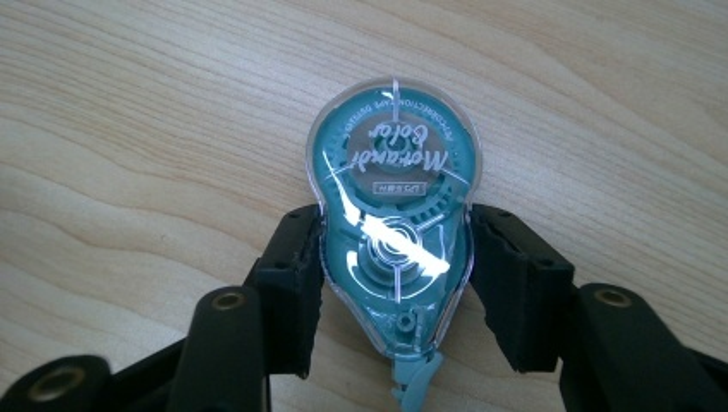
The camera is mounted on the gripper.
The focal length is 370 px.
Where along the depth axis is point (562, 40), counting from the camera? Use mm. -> 138
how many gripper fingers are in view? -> two
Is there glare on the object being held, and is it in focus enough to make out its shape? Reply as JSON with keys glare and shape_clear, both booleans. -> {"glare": true, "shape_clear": true}
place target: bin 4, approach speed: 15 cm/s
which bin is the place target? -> The place target is bin 4.
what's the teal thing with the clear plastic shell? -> a correction tape dispenser
